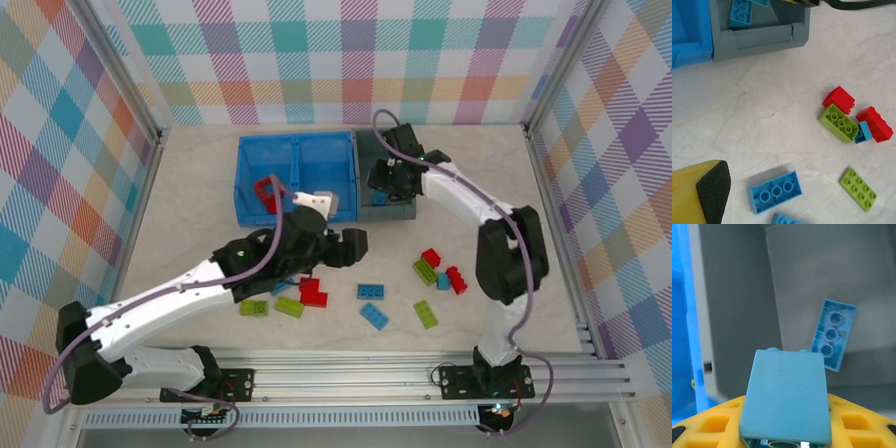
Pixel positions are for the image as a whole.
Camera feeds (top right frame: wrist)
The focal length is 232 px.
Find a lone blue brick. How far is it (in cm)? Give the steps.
Position in the image: (774, 191)
Endpoints: (751, 201), (798, 182)
Span in pixels = √((798 - 751)² + (201 - 182)²) = 51 px
Real span ≈ 6.5 cm
Depth = focal length × real span / span in pixels = 232 × 6.5 / 51 = 29.6 cm
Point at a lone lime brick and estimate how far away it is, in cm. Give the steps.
Position in the image: (858, 188)
Endpoints: (843, 172), (872, 205)
Span in pixels = √((872 - 843)² + (205 - 172)²) = 44 px
Real span ≈ 6.5 cm
Depth = focal length × real span / span in pixels = 232 × 6.5 / 44 = 34.3 cm
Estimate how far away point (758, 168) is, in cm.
31.4
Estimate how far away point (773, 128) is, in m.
0.35
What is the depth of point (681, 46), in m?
0.28
